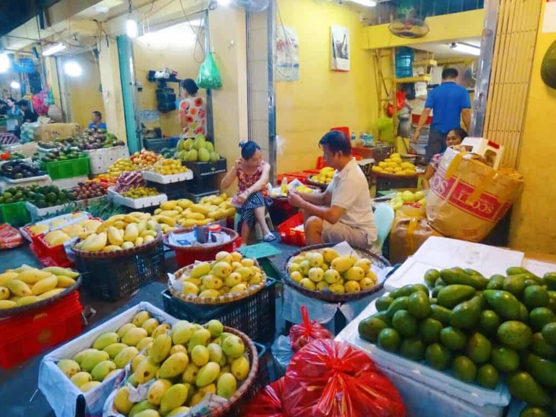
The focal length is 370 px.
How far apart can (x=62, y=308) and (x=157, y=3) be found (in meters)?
4.77

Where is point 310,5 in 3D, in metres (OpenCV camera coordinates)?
(0.52, -3.23, 5.90)

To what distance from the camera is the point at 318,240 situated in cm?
302

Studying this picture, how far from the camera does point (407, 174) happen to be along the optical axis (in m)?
4.95

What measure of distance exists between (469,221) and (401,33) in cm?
435

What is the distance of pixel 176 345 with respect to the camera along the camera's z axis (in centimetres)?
161

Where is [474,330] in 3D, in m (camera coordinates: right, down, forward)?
(0.67, 0.42, 1.27)

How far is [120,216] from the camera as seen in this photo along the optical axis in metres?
3.46

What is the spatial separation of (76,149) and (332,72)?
4.62 metres

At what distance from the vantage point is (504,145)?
8.99 ft

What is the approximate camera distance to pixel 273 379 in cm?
216

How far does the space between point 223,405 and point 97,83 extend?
1022 centimetres

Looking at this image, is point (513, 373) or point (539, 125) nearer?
point (513, 373)

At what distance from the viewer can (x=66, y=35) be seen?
7.63 metres

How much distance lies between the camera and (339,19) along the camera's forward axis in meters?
6.58

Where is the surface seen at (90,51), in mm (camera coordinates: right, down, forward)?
(-4224, -3534, 8377)

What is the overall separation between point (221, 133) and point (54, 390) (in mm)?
4088

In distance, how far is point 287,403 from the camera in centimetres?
131

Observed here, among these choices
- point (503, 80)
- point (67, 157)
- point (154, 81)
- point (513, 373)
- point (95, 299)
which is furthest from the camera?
point (154, 81)

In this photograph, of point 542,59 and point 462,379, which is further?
point 542,59

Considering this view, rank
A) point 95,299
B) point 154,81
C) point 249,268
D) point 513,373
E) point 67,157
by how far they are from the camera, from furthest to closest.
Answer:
point 154,81, point 67,157, point 95,299, point 249,268, point 513,373

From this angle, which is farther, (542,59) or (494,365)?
(542,59)

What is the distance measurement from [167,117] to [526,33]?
6782 millimetres
